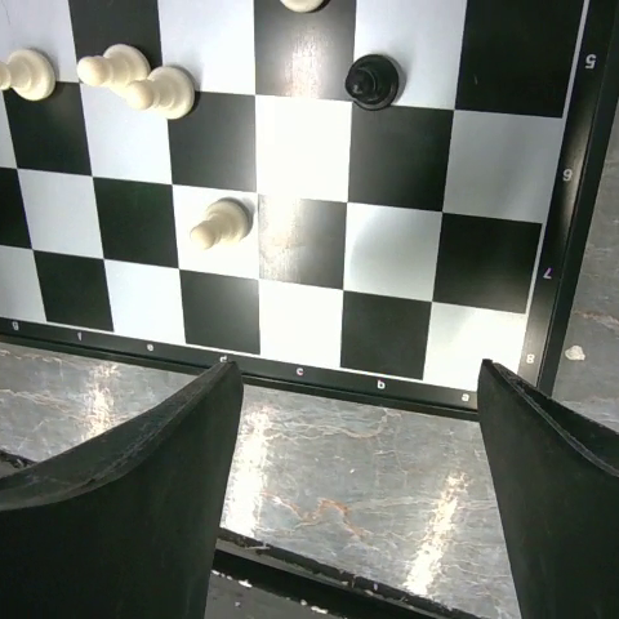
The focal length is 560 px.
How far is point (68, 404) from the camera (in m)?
0.270
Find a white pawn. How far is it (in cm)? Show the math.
Location: (219, 226)
Edge pixels: (206, 249), (241, 203)
Span in the image = sqrt((241 - 206)^2 + (249 - 203)^2) = 58 px
True span ≈ 2.1 cm
Distance = focal length * true span / span in the image = 560 * 2.1 / 58 = 20.3 cm
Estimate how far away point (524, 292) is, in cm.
18.5
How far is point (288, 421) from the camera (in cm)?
24.6
